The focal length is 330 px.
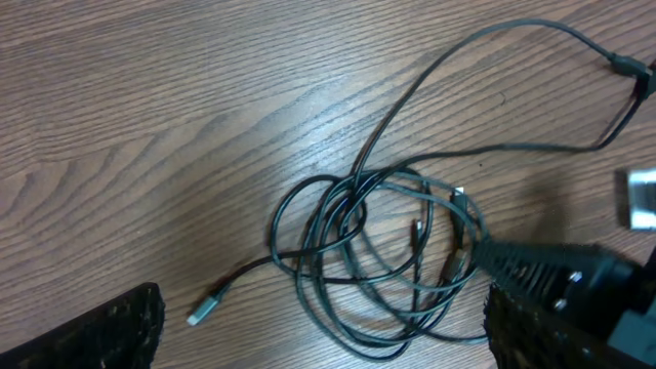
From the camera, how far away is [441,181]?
0.289 m

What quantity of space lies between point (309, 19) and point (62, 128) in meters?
0.206

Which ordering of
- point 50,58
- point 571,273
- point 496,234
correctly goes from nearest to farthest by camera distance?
1. point 571,273
2. point 50,58
3. point 496,234

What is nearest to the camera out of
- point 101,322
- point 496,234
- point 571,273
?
point 101,322

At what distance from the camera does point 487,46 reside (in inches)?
11.38

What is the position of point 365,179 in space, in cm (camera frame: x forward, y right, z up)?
(27.7, 3.0, 0.4)

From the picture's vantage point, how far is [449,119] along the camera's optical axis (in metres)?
0.287

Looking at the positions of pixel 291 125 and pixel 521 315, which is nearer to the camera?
pixel 521 315

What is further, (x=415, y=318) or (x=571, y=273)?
(x=415, y=318)

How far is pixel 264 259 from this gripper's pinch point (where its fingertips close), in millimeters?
183

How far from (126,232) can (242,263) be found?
9.2 centimetres

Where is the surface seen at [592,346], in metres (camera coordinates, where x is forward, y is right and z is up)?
(0.062, 0.050, -0.030)

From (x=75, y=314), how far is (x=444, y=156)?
1.055 ft

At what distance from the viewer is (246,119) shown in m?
0.264

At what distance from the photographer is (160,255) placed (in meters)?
0.260

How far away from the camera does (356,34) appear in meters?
0.273

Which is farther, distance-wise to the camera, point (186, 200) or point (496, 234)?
point (496, 234)

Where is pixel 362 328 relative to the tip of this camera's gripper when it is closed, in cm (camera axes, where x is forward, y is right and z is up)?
(19.0, 3.0, -9.0)

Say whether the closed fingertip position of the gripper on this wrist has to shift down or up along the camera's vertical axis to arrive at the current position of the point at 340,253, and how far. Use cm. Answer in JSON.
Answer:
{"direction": "down", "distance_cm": 2.4}

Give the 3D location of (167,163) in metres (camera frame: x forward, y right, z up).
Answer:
(0.257, -0.125, 0.017)

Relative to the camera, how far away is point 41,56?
24.2 centimetres

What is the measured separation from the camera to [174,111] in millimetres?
256

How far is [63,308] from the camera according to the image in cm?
25.2

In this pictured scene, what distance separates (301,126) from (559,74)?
23.9cm

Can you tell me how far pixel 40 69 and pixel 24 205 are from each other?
0.101 meters

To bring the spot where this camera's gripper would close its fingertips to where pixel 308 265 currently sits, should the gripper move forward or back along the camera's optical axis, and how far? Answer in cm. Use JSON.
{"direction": "forward", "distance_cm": 18.1}

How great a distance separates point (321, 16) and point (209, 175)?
0.512 feet
